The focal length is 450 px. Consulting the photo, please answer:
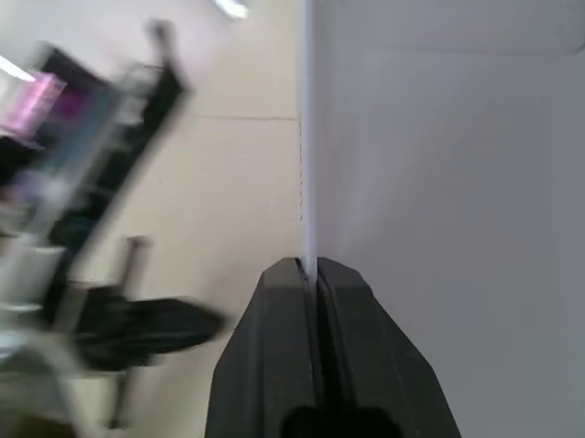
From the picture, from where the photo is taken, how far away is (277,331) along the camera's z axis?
6.7 centimetres

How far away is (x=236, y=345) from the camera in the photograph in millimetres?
66

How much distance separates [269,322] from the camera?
2.72 inches

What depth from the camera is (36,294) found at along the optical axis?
26.7 cm

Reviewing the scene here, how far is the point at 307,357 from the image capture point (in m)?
0.064

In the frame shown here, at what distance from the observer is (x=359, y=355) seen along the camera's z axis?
0.213 ft

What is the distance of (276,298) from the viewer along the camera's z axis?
7.4cm

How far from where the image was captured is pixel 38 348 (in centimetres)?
26.2

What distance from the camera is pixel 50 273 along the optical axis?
0.906ft
